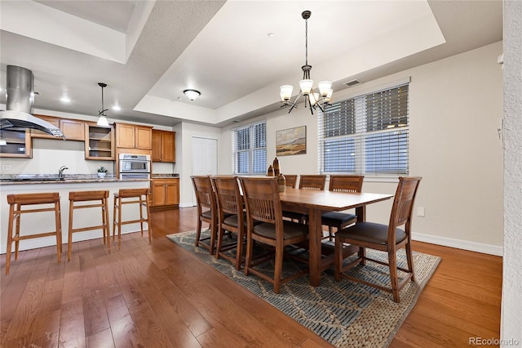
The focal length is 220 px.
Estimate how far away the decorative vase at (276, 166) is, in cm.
254.9
